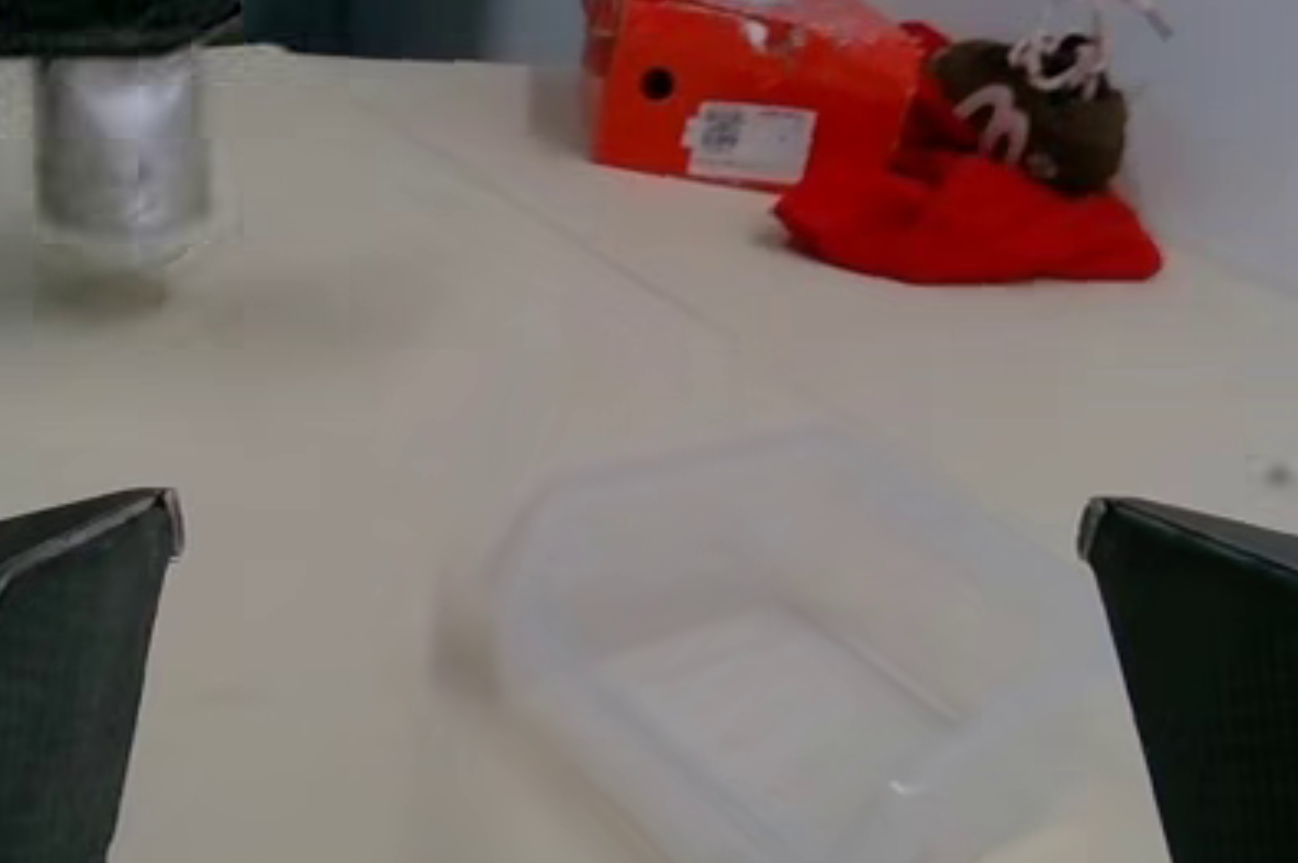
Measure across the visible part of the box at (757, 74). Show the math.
Real span ≈ 17.6 cm
Edge pixels: (589, 47), (910, 100)
Span in the image = sqrt((910 - 589)^2 + (100 - 47)^2) = 325 px
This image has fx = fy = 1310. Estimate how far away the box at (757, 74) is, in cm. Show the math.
Depth = focal length * real span / span in the image = 1310 * 17.6 / 325 = 70.9 cm
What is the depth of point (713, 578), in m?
0.354
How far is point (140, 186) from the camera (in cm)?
40.6
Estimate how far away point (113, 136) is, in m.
0.394
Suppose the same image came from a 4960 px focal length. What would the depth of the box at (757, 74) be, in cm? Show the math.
Depth = focal length * real span / span in the image = 4960 * 17.6 / 325 = 268.6 cm
